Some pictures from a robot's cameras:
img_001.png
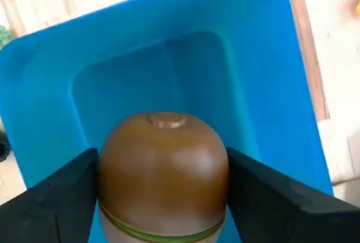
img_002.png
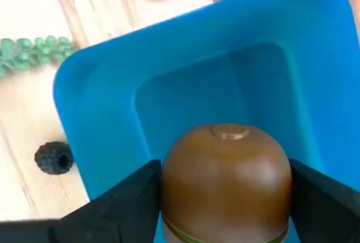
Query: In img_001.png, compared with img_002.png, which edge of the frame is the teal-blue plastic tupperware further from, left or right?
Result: right
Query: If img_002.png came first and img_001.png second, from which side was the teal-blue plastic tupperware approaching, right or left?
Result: right
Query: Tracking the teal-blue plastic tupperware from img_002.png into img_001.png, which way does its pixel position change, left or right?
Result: left
